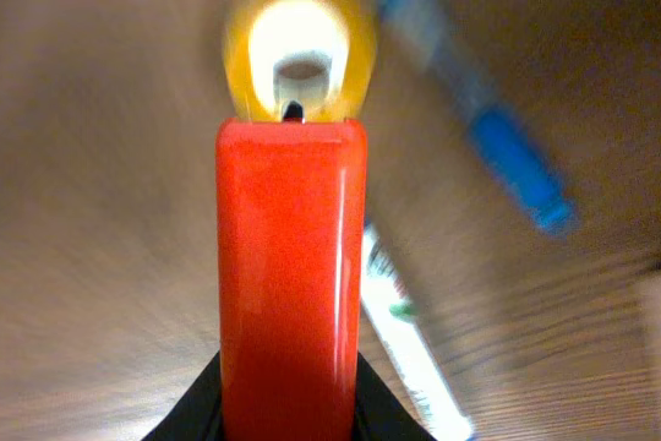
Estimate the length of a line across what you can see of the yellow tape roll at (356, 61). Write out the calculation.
Real span ≈ 5.8 cm
Edges: (223, 61), (373, 61)
Span in the image = 373 - 223 = 150 px
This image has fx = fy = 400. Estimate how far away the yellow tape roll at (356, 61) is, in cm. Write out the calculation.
Distance from the camera = focal length * real span / span in the image = 400 * 5.8 / 150 = 15.5 cm
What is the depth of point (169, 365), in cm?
18.9
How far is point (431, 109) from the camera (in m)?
0.162
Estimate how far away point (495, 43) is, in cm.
15.6
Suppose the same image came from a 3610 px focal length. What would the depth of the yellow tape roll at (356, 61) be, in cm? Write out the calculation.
Distance from the camera = focal length * real span / span in the image = 3610 * 5.8 / 150 = 139.6 cm
